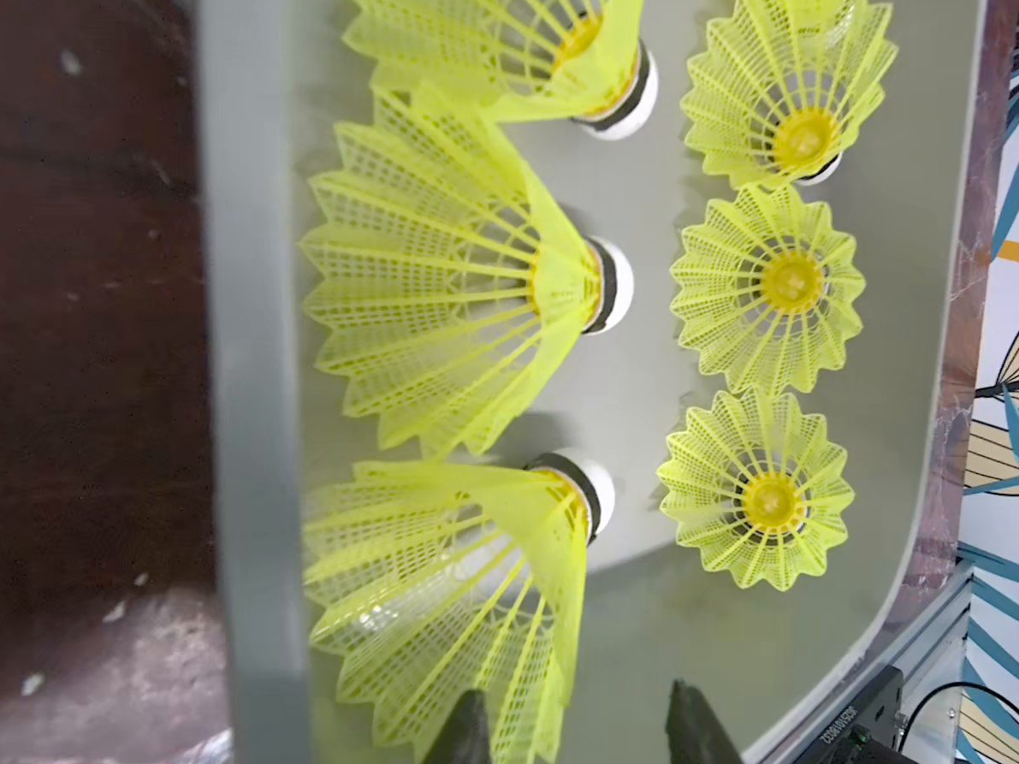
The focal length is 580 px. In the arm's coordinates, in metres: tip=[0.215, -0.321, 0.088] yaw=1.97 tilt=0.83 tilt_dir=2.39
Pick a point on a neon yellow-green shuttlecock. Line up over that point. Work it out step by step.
Neon yellow-green shuttlecock: at (766, 275)
Where the gripper would land: (407, 585)
Error right in the image: about 0.146 m
Error up in the image: about 0.069 m
Image right, in the arm's axes = (cos(yaw), sin(yaw)) = (cos(1.97), sin(1.97)) = (-0.389, 0.921)
Image up, in the arm's axes = (-sin(yaw), cos(yaw)) = (-0.921, -0.389)
Move = error right * image right + error up * image up = 0.146 * (-0.389, 0.921) + 0.069 * (-0.921, -0.389) = (-0.120, 0.108) m
Goal = tip + move = (0.215, -0.321) + (-0.120, 0.108) = (0.095, -0.213) m
Distance to move = sqrt((-0.120)^2 + 0.108^2) = 0.161 m
Lined up before the move (within 0.02 m)? 0.161 >= 0.02, so no
